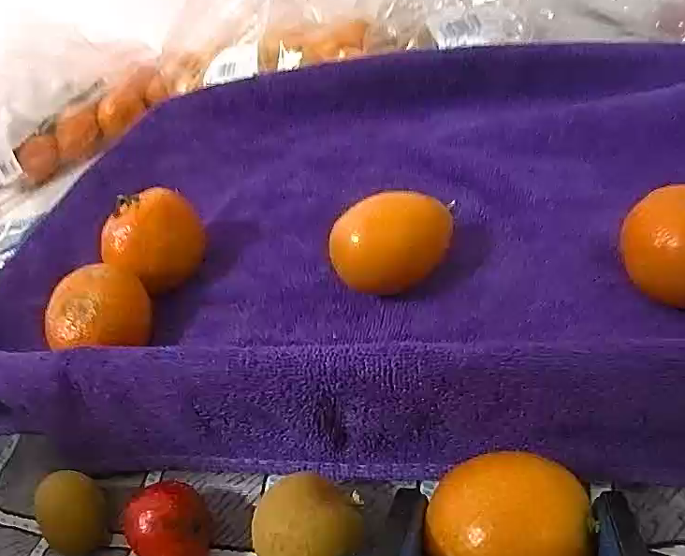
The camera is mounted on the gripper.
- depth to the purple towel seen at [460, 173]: 9.2 inches
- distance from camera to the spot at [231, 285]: 8.7 inches
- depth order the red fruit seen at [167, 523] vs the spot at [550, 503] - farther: the red fruit seen at [167, 523]
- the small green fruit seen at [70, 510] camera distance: 5.8 inches
